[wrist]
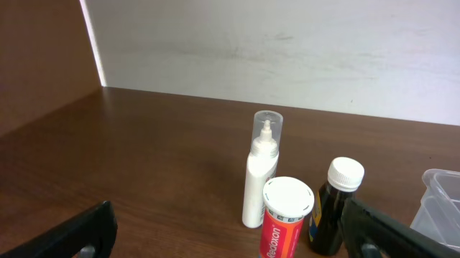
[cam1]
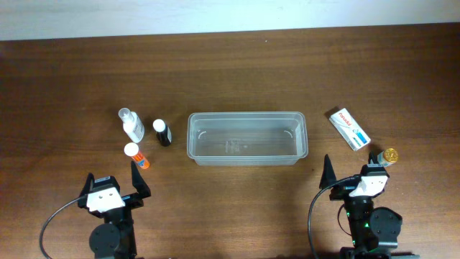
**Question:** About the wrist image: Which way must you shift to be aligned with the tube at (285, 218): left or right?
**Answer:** Going by the photo, right.

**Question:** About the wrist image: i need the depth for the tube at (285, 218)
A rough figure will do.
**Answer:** About 17 centimetres.

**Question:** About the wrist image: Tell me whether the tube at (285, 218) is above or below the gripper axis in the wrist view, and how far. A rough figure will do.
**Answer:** Shift 6 centimetres down to line up.

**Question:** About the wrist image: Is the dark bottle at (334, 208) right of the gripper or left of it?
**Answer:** Right, as far as I can tell.

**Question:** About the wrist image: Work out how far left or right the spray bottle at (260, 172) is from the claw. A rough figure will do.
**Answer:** Approximately 3 centimetres right.

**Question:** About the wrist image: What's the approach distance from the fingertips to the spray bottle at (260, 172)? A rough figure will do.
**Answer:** The spray bottle at (260, 172): 13 centimetres.

